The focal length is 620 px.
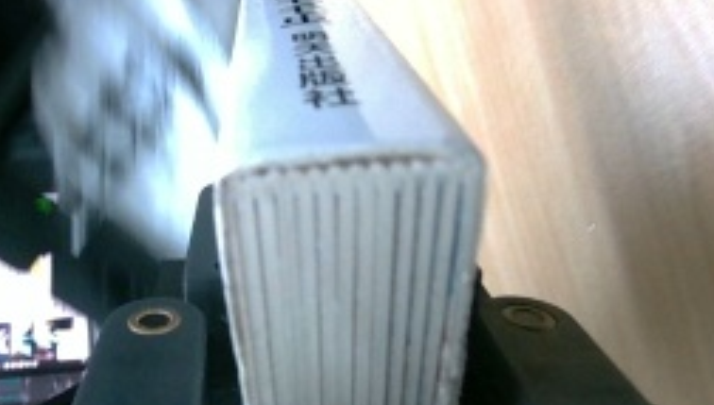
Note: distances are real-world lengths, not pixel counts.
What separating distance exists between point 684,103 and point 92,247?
148mm

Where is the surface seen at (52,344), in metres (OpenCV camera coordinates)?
(-0.945, 0.439, 1.775)

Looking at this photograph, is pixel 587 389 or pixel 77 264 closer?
pixel 587 389

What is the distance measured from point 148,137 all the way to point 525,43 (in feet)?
0.471

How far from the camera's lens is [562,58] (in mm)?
208

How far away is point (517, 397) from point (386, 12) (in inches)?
11.07

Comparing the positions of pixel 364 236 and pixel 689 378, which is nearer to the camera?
pixel 364 236

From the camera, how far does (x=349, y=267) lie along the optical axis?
0.187 ft

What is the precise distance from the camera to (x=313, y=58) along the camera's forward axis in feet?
0.247

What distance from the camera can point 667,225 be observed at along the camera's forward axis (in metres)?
0.172

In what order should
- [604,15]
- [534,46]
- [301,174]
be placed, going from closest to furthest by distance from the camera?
[301,174] → [604,15] → [534,46]

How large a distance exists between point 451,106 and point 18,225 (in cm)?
19.0

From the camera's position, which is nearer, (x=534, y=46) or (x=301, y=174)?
(x=301, y=174)

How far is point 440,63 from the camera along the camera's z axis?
10.87 inches

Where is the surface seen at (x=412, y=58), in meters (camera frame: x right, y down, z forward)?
(0.024, -0.067, 0.299)

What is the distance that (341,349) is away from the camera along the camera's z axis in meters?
0.061

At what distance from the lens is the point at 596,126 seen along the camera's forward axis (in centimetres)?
19.5

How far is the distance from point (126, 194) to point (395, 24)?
0.215m

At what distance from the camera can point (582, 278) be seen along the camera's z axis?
199 mm

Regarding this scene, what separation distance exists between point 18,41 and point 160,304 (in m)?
0.077

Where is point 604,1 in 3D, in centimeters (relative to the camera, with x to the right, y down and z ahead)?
(7.0, -5.7, 19.2)

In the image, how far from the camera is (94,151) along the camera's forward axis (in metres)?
0.128

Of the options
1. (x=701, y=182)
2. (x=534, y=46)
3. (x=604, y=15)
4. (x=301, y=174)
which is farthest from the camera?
(x=534, y=46)
